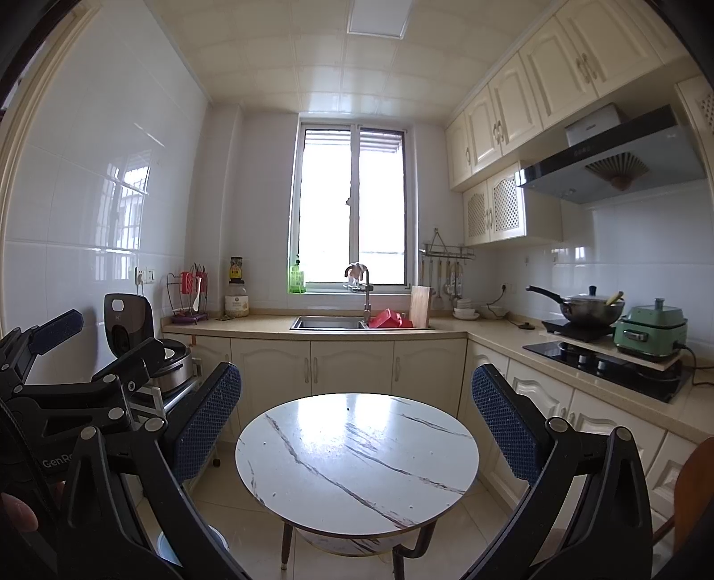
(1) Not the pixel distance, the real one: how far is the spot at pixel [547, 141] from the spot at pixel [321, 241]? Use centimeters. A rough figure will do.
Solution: 159
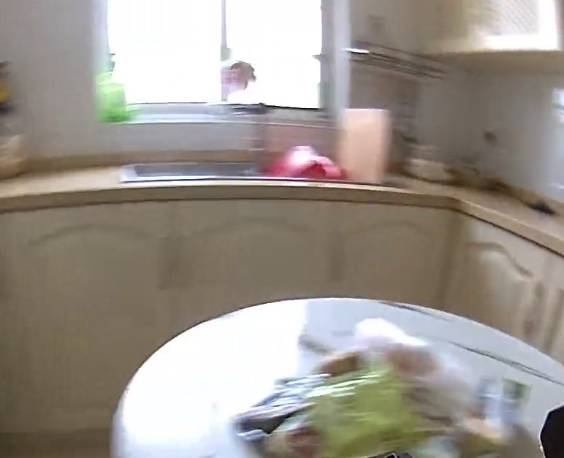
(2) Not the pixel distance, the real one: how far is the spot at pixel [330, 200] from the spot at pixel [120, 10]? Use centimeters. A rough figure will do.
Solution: 109
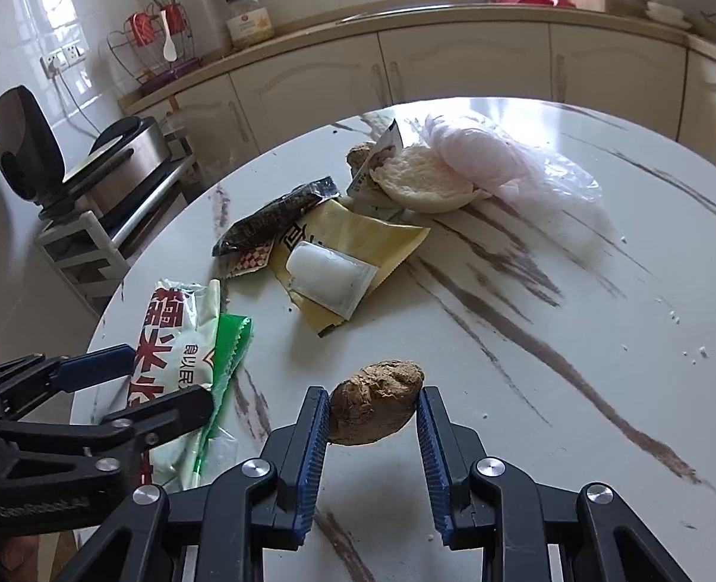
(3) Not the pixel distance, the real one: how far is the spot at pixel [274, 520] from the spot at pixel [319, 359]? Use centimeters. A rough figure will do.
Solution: 11
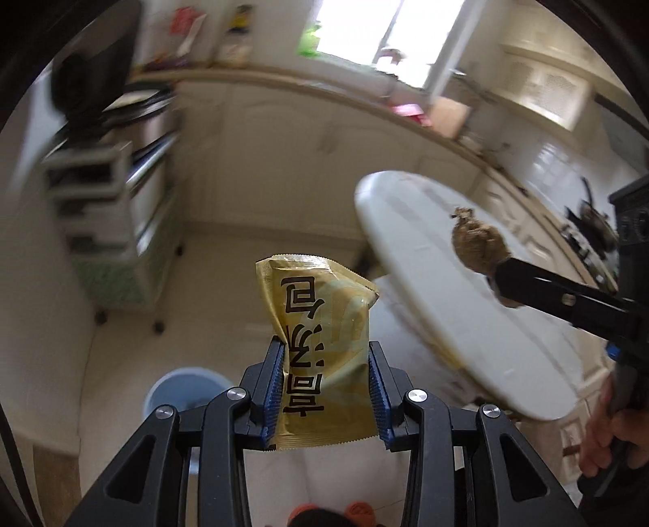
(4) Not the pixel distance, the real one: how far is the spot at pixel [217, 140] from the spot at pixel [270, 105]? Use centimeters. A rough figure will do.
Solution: 24
